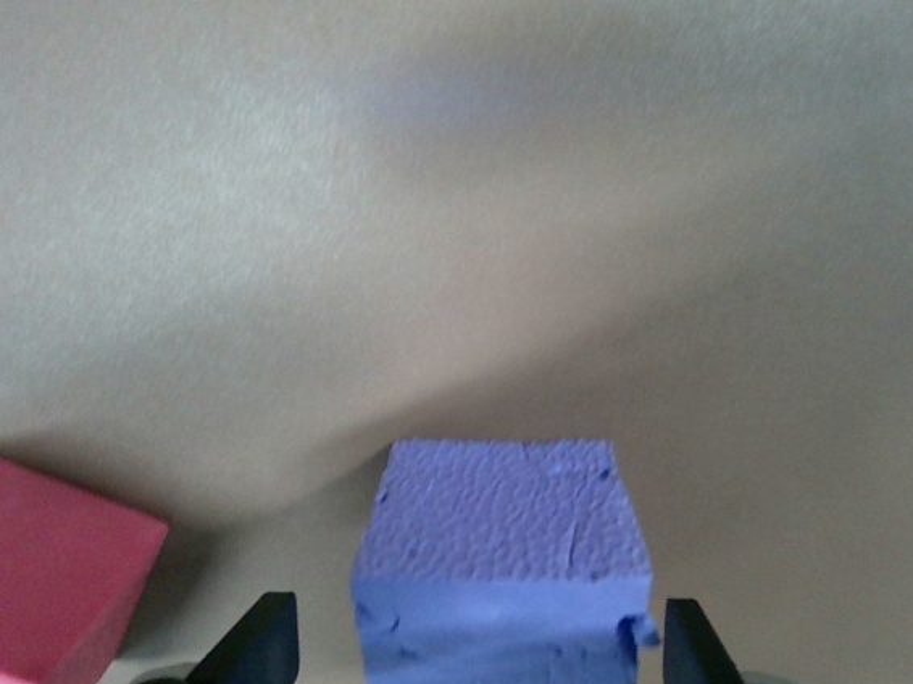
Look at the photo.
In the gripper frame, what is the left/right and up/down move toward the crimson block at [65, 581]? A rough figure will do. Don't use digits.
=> Ten centimetres left and two centimetres up.
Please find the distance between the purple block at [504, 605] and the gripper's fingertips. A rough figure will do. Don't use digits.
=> Five centimetres.
